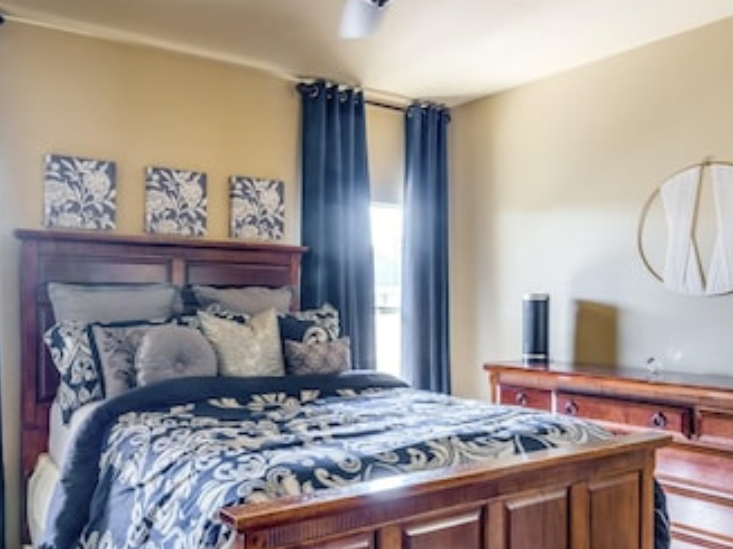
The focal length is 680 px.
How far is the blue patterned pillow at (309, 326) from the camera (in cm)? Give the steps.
Edge pixels: (280, 330), (340, 320)
Real size: about 30.3 cm
Size in pixels = sqrt((340 - 280)^2 + (330 - 320)^2) = 61 px
Distance = focal length * real size / size in pixels = 680 * 30.3 / 61 = 337.8 cm
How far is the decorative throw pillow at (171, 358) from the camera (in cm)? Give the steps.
Edge pixels: (134, 360), (218, 360)
Real size: about 35.4 cm
Size in pixels = 218 - 134 = 84 px
Distance = focal length * real size / size in pixels = 680 * 35.4 / 84 = 286.6 cm
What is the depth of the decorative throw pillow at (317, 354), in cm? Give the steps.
Edge pixels: (284, 358), (351, 354)
Real size: about 32.1 cm
Size in pixels = sqrt((351 - 284)^2 + (358 - 354)^2) = 67 px
Distance = focal length * real size / size in pixels = 680 * 32.1 / 67 = 325.8 cm
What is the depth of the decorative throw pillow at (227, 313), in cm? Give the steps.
Edge pixels: (198, 309), (252, 316)
Real size: about 26.7 cm
Size in pixels = sqrt((252 - 198)^2 + (316 - 309)^2) = 54 px
Distance = focal length * real size / size in pixels = 680 * 26.7 / 54 = 336.2 cm
